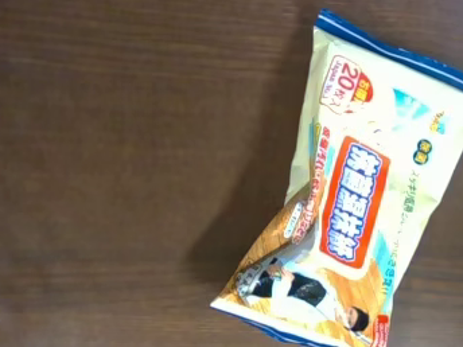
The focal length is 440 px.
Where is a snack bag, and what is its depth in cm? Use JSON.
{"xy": [393, 106], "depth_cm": 30.3}
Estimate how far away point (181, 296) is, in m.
0.33
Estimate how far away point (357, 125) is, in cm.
29.8
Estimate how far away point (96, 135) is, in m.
0.31
